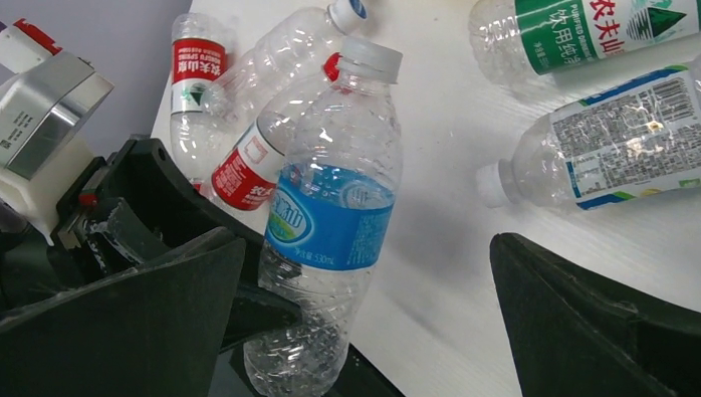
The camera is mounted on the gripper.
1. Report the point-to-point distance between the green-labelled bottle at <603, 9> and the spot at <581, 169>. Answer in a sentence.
The spot at <581, 169> lies at a distance from the green-labelled bottle at <603, 9> of about 0.09 m.
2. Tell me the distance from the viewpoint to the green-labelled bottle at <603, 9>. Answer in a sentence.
The green-labelled bottle at <603, 9> appears at a camera distance of 0.23 m.
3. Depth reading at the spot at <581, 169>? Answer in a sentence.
The camera is separated from the spot at <581, 169> by 0.23 m.
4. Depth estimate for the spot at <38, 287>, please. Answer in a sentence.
The spot at <38, 287> has a depth from the camera of 0.22 m.
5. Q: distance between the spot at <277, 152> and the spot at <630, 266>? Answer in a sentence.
Measured in 3D, the distance from the spot at <277, 152> to the spot at <630, 266> is 0.30 m.
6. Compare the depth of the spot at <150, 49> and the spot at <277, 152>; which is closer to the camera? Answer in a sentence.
Comparing how far the spot at <150, 49> and the spot at <277, 152> are from the camera, the nearer is the spot at <277, 152>.
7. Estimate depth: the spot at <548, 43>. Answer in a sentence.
The photo places the spot at <548, 43> at a depth of 0.26 m.
